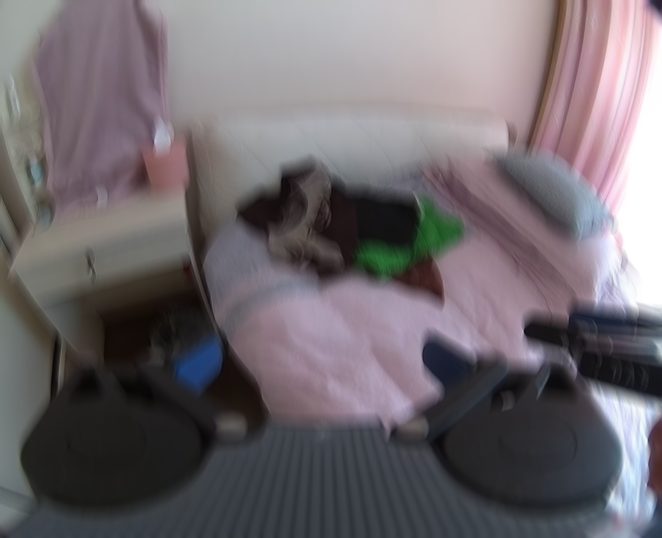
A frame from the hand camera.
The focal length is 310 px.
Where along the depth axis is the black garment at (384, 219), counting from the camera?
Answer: 83.6 centimetres
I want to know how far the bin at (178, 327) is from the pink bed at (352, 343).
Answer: 80.2 centimetres
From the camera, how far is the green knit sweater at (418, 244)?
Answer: 81.9 centimetres
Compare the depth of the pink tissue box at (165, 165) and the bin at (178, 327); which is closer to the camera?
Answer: the pink tissue box
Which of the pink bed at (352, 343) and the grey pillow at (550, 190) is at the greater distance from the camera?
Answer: the grey pillow
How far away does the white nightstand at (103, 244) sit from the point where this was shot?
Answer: 63.3 centimetres
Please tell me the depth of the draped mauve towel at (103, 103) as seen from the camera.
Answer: 54.7 centimetres
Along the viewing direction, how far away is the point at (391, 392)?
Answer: 53.7 centimetres
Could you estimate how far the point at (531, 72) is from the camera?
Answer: 102.7 centimetres
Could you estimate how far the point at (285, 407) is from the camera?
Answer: 54.2 centimetres
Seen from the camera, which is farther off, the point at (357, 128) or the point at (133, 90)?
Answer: the point at (357, 128)
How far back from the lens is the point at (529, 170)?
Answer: 80.7 centimetres
